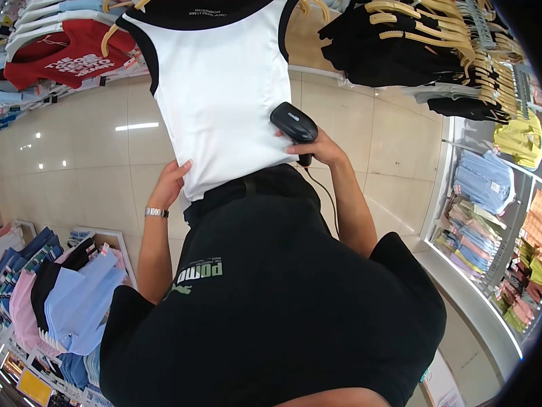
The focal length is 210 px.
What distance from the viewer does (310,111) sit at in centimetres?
124.2

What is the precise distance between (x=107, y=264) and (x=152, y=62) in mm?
1240

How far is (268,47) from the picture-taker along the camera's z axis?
0.307 m

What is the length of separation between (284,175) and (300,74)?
91.8 cm

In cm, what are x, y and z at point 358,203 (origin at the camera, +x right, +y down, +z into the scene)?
(19.5, 0.0, 43.2)

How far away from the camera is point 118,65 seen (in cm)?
46.5

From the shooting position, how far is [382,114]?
50.30 inches

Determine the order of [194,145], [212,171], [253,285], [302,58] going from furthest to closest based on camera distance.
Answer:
[302,58] → [212,171] → [194,145] → [253,285]

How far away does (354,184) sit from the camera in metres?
0.441

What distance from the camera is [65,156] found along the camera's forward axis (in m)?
0.971

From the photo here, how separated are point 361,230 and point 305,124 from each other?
25.4 centimetres

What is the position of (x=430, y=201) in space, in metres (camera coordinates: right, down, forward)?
(1.571, -0.019, 1.584)

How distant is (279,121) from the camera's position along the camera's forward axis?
396 millimetres

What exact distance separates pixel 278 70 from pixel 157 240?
0.449 m

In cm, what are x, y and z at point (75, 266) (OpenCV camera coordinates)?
(-108.3, 36.8, 73.4)

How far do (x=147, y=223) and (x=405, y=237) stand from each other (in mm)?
1966

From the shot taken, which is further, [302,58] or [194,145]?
[302,58]

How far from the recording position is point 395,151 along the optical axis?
1396 mm

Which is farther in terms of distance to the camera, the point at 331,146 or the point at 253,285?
the point at 331,146

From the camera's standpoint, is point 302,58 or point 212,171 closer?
point 212,171

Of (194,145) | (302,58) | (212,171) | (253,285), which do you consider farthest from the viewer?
(302,58)

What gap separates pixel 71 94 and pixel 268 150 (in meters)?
1.445

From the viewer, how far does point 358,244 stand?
0.424 meters
